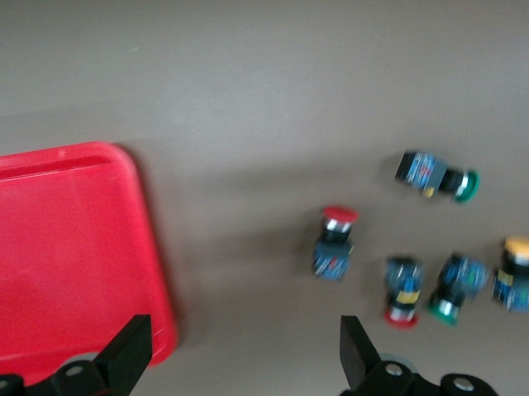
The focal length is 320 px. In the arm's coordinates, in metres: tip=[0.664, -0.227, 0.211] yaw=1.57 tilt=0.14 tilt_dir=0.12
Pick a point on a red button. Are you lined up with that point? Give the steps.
Red button: pixel (334, 240)
Going straight down, the gripper lands at: (254, 213)
Error right in the image ~ 0.089 m
Error up in the image ~ -0.027 m
Image right, in the arm's axes = (cos(yaw), sin(yaw)) = (cos(1.57), sin(1.57)) = (0.001, 1.000)
Image up, in the arm's axes = (-sin(yaw), cos(yaw)) = (-1.000, 0.001)
Move = error right * image right + error up * image up = 0.089 * (0.001, 1.000) + (-0.027) * (-1.000, 0.001) = (0.027, 0.089) m
Target = tip + move = (0.664, -0.227) + (0.027, 0.089) = (0.691, -0.138) m
Distance to move = sqrt(0.027**2 + 0.089**2) = 0.093 m
Lined up (within 0.02 m)? 0.093 >= 0.02, so no
